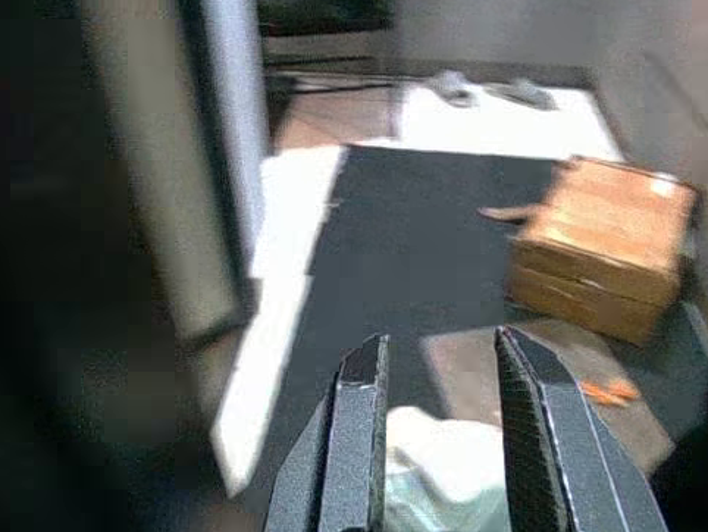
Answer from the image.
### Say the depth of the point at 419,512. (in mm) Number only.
384

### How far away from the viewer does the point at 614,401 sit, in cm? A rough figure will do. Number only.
108

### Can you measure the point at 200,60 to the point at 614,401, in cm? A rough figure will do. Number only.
92

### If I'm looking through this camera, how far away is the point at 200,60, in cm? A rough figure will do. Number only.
92

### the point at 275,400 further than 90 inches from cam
no

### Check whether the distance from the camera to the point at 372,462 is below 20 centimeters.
yes

